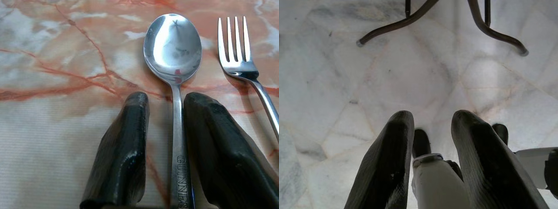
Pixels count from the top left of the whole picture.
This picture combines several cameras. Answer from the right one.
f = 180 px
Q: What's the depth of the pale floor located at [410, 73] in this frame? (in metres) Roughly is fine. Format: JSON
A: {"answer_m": 0.69}
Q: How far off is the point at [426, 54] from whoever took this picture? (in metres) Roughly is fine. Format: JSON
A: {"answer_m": 0.69}
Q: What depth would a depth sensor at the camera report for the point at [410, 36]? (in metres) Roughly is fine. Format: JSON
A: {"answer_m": 0.70}
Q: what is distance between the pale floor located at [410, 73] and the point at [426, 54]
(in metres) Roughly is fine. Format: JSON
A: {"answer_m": 0.10}
